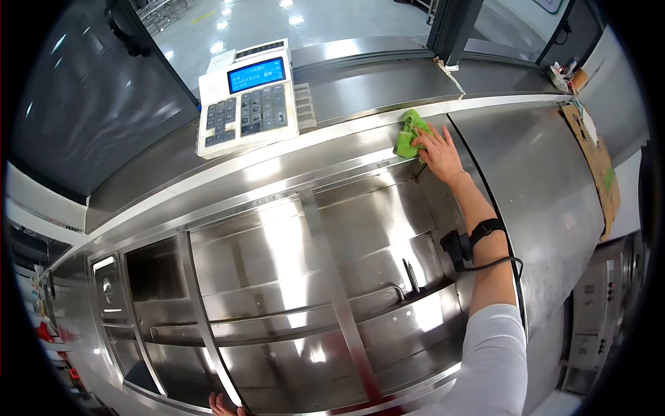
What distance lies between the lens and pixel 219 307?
2.415 feet

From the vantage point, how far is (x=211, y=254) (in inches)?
29.12

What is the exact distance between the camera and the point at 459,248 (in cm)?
28.4

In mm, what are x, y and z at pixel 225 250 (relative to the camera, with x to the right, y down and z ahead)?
(-402, 208, 724)

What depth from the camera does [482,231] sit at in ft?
0.877

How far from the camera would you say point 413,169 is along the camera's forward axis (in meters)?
0.612

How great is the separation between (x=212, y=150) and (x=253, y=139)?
8.1 cm

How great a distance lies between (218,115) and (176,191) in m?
0.248

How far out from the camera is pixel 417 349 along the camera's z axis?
475 mm

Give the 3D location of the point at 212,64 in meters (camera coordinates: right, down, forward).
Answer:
(-0.279, -0.310, 0.373)

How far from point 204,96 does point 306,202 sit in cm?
31.8

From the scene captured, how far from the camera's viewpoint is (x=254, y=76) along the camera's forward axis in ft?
1.147

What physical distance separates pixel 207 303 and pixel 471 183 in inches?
40.35

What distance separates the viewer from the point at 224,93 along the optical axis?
352 mm

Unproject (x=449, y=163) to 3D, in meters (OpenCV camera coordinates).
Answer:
(0.248, -0.069, 0.392)

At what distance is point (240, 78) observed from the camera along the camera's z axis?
348mm
